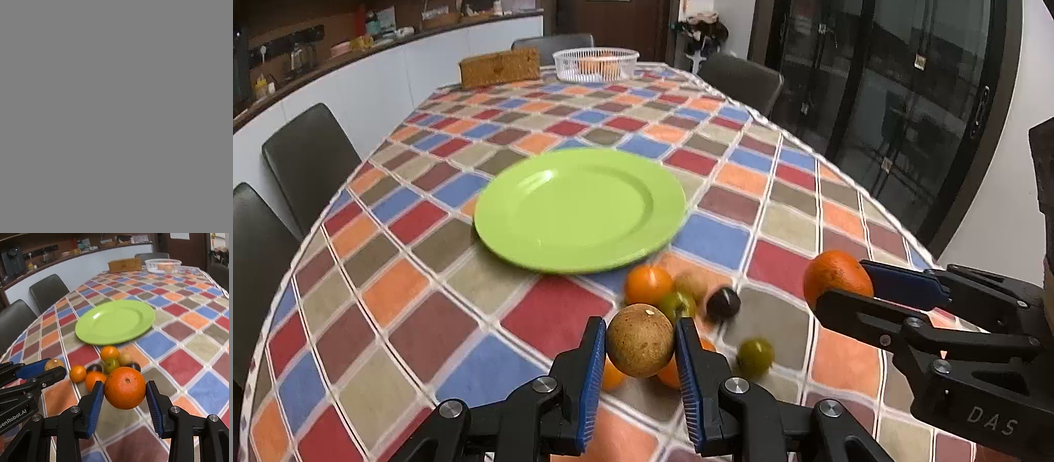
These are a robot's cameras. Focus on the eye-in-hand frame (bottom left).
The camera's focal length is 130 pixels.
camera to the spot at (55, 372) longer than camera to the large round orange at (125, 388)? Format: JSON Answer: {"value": true}
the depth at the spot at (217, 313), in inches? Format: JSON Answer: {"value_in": 12.6}
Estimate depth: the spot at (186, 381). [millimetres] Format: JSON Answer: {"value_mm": 198}
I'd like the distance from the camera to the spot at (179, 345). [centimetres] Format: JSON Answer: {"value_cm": 26.2}
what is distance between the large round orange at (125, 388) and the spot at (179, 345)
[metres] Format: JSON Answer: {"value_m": 0.204}
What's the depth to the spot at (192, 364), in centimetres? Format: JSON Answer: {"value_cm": 22.0}
